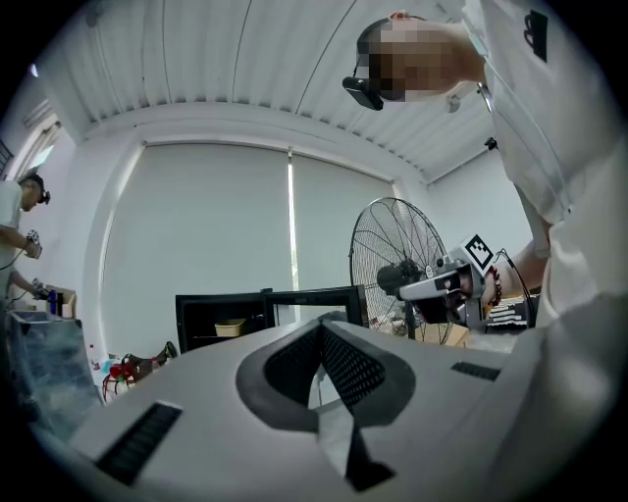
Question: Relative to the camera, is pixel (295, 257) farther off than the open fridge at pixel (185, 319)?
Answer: yep

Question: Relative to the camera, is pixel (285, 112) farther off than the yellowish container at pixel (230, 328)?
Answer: yep

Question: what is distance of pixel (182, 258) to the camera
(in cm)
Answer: about 92 centimetres

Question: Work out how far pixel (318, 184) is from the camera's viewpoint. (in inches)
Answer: about 63 inches

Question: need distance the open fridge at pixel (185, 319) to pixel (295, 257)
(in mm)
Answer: about 950 millimetres

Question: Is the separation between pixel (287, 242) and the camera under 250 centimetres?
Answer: yep

